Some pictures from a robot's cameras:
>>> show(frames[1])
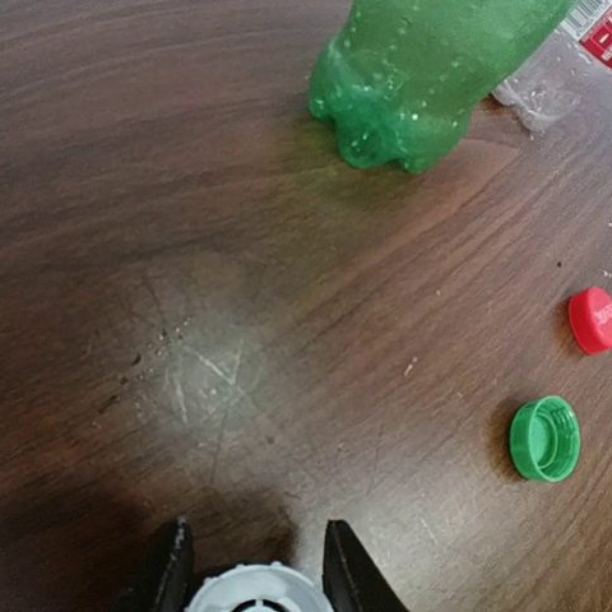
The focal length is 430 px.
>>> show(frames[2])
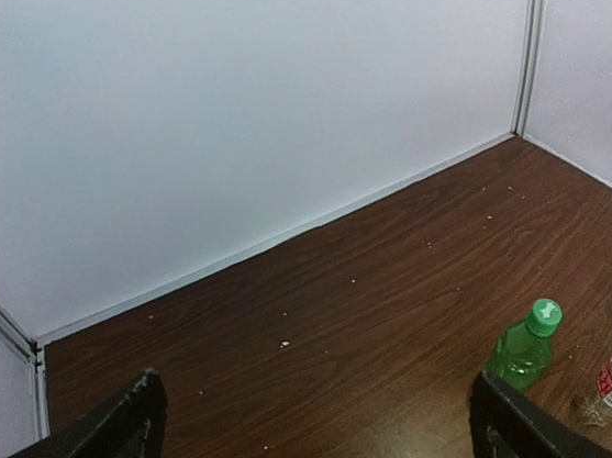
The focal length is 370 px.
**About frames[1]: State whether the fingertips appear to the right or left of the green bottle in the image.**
Left.

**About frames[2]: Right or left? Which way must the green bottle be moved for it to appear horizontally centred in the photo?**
Left.

